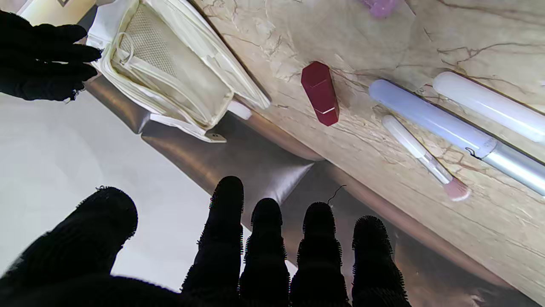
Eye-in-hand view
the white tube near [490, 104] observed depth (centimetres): 12
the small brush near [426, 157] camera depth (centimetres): 21
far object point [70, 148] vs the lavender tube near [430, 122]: point [70, 148]
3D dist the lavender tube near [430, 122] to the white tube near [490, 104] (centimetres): 4
